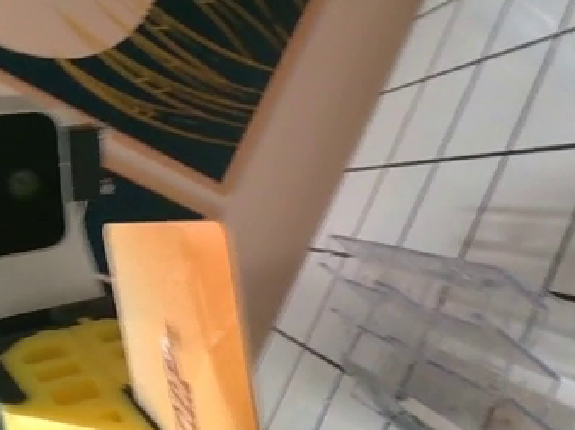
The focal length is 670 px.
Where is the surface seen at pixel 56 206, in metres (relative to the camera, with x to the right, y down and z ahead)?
(-0.068, -0.002, 0.202)

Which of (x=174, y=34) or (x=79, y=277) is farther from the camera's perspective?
(x=174, y=34)

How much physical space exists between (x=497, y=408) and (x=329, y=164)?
498mm

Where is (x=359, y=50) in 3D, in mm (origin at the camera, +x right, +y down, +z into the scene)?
(91, -205, 860)

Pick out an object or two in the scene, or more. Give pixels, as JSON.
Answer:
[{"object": "clear box", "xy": [444, 354]}]

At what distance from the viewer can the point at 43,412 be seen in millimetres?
142

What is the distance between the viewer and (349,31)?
2.817ft

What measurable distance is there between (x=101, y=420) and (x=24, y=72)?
0.694m

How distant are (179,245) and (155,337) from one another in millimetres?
25

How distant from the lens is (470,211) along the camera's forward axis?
1.650 feet

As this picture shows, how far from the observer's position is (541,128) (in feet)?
1.543

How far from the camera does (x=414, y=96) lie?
2.302ft

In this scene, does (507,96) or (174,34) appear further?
(174,34)

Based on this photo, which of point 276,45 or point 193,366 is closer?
point 193,366

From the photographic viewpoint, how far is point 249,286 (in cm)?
81.2

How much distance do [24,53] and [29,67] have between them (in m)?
0.015

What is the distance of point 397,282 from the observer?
1.802ft

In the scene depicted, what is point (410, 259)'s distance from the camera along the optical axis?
544 millimetres
